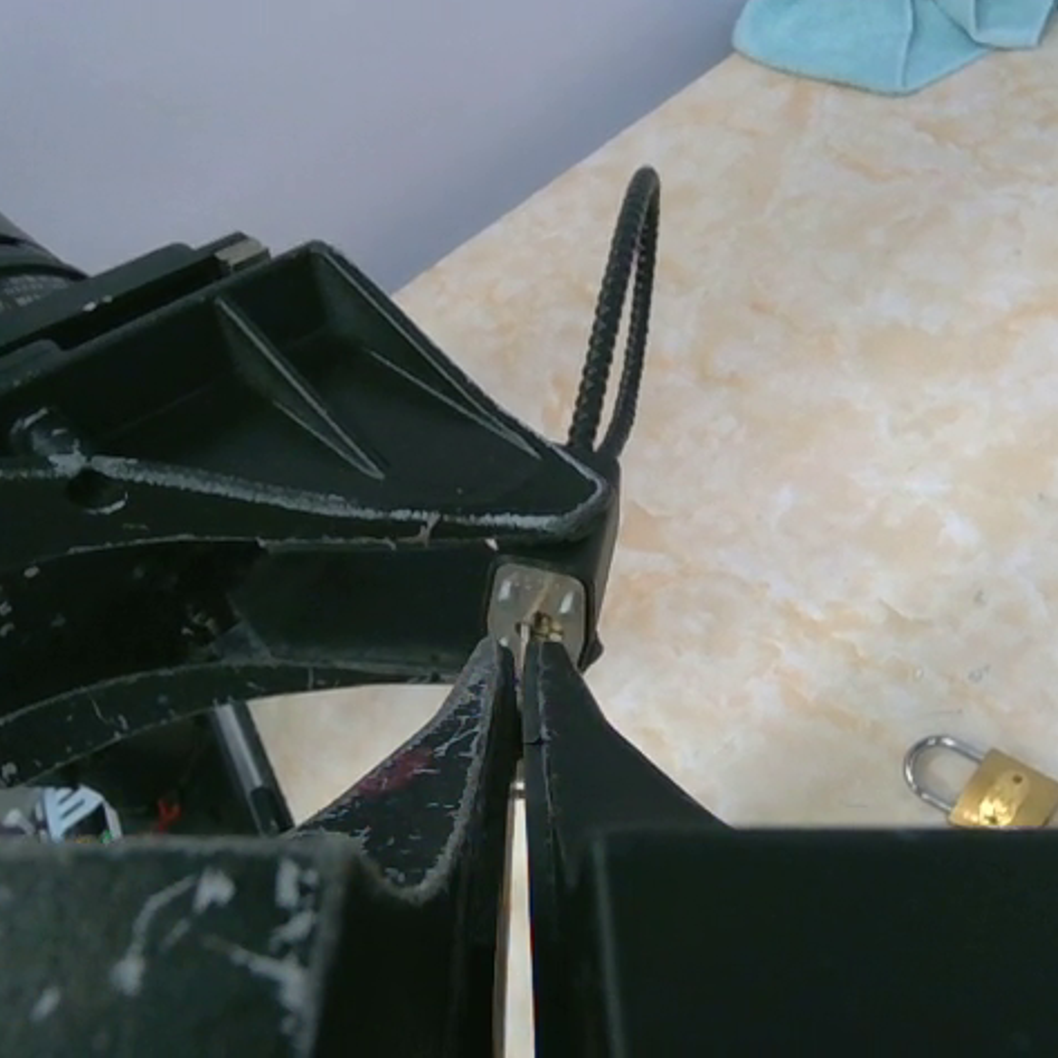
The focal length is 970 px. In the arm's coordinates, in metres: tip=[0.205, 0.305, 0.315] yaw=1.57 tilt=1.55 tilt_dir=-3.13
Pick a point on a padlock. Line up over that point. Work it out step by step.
Padlock: pixel (1009, 795)
Going straight down, the gripper lands at: (798, 1045)
Offset right in the picture ≈ 0.099 m
Offset up in the picture ≈ 0.080 m
Picture right, in the arm's axes = (cos(yaw), sin(yaw)) = (cos(1.57), sin(1.57)) = (0.001, 1.000)
Picture up, in the arm's axes = (-sin(yaw), cos(yaw)) = (-1.000, 0.001)
Move = offset right · picture right + offset up · picture up = 0.099 · (0.001, 1.000) + 0.080 · (-1.000, 0.001) = (-0.080, 0.099) m
New position = tip + move = (0.205, 0.305) + (-0.080, 0.099) = (0.125, 0.404) m
Length of the move = √((-0.080)² + 0.099²) = 0.127 m
Lined up before moving (within 0.02 m)? 0.127 ≥ 0.02, so no
